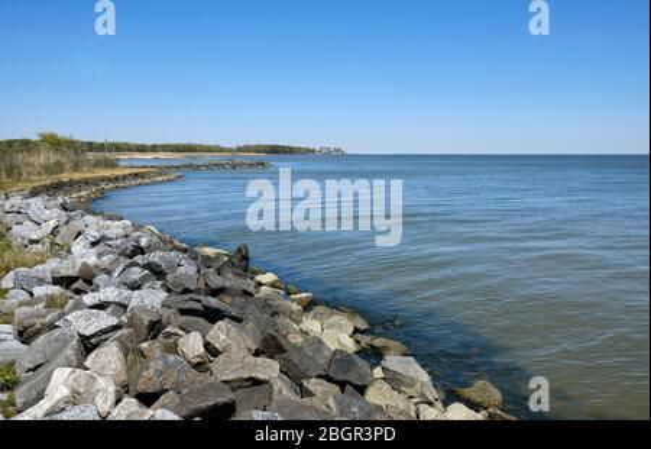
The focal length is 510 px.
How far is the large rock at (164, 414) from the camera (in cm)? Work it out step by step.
Endpoints: (150, 418), (181, 418)
Actual span ≈ 32.0 cm
Span in pixels = 181 − 150 = 31 px
Depth = focal length × actual span / span in pixels = 510 × 32.0 / 31 = 526.5 cm
